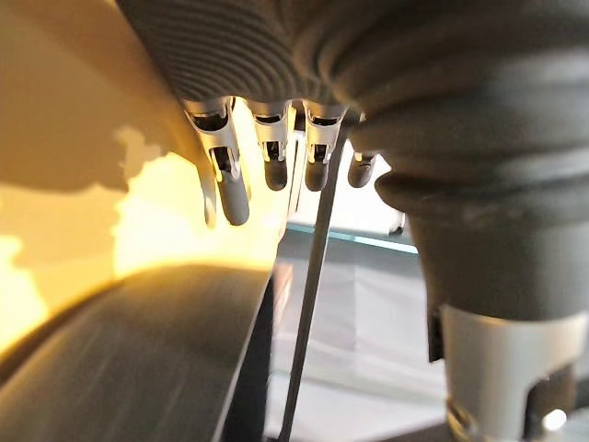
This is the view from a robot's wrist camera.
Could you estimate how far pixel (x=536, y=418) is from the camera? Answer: Looks like 7.4cm.
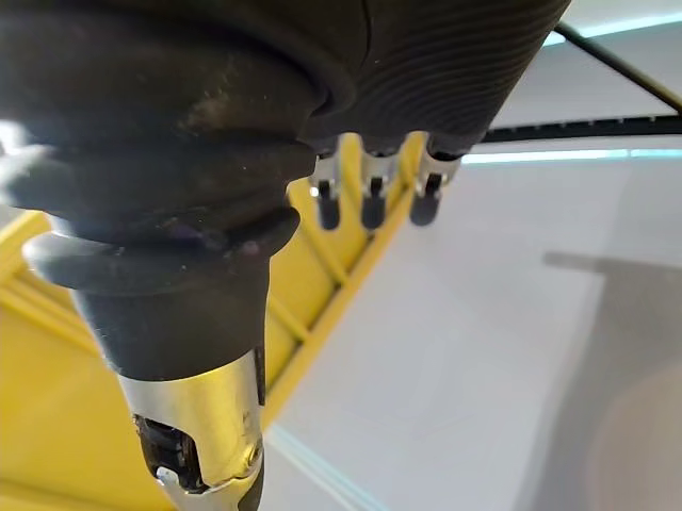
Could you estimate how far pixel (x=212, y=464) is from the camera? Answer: Looks like 7.4cm.
